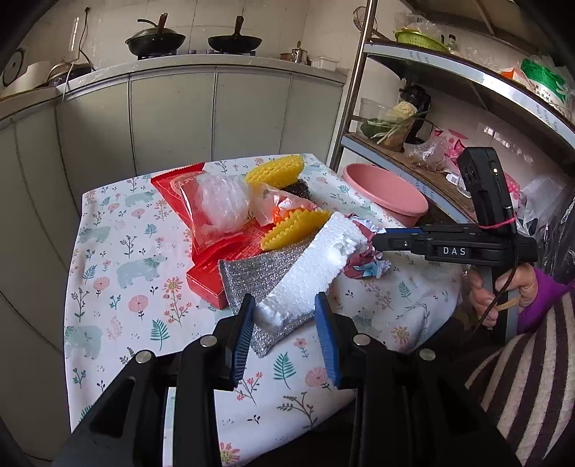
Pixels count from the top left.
the foam at column 312, row 266 distance from lens: 5.3in
the surface at column 465, row 185 or the surface at column 258, row 408 nearer camera: The surface at column 258, row 408
the silver cloth at column 252, row 273 depth value: 8.0in
the paper wad at column 364, row 264 depth (from camera): 9.0in
nearer to lens (the surface at column 133, row 275 / the surface at column 252, row 84): The surface at column 133, row 275
more distant of the surface at column 140, row 91 / the surface at column 422, row 296: The surface at column 140, row 91
depth of the surface at column 171, row 186: 8.2in
